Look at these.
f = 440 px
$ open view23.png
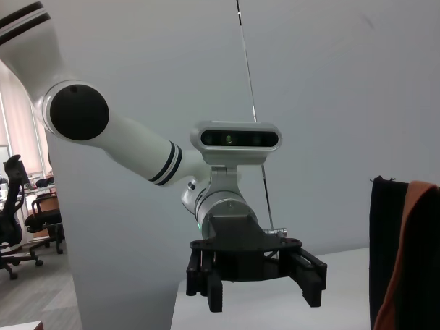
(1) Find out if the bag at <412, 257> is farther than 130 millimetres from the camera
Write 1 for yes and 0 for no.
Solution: 1
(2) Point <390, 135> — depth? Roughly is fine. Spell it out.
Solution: eight hundred fifty-four millimetres
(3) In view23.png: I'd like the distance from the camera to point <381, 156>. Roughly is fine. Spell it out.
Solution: eight hundred fifty-eight millimetres
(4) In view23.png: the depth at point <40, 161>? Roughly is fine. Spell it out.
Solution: five thousand two hundred one millimetres
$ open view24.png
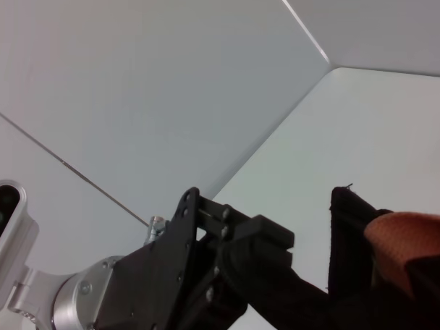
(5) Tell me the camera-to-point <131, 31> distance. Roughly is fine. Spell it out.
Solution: six hundred twenty-five millimetres
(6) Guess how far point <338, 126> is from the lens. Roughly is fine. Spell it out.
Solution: six hundred seventeen millimetres
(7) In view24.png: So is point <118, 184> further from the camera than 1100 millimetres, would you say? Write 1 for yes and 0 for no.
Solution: 0
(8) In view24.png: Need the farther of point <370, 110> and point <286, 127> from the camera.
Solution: point <286, 127>
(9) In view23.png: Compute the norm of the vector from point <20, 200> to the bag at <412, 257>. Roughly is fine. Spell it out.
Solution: four thousand three hundred eighty-two millimetres
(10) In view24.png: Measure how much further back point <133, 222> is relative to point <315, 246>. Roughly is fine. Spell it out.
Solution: two hundred twenty-three millimetres
